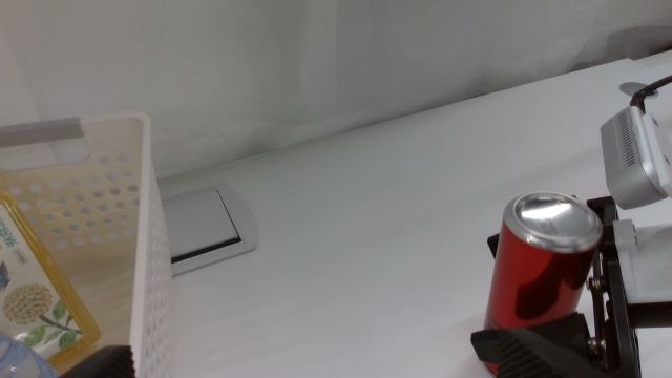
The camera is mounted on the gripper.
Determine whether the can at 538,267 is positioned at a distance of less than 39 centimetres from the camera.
yes
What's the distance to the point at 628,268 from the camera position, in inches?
Somewhere near 10.5 inches.
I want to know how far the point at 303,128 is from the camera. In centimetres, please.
Maybe 59.4 centimetres.
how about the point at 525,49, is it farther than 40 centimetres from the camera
yes
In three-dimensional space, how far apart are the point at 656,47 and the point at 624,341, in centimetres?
Around 81.4 centimetres.
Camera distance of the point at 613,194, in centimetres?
Roughly 25.5 centimetres.
